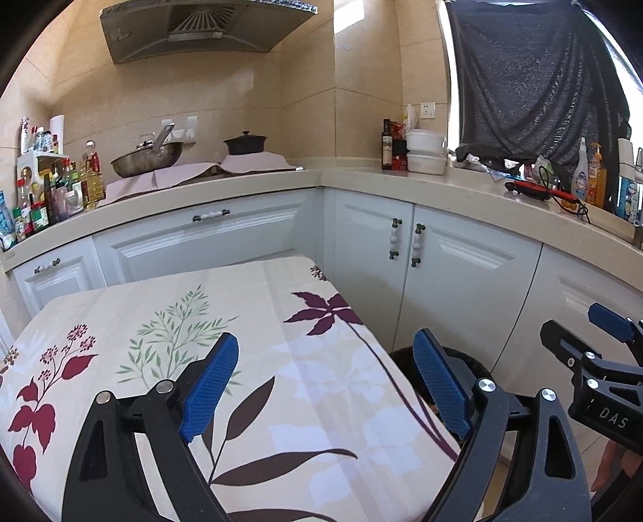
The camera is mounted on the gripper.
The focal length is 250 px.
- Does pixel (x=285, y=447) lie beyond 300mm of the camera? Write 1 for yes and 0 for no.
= 0
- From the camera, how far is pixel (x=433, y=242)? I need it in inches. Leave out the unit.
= 22.9
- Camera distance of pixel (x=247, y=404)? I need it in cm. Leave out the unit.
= 21.7
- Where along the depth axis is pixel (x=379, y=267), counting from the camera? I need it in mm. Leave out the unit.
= 769
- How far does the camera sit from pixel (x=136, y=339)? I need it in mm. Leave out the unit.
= 284
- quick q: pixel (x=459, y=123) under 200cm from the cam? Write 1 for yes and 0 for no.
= 1
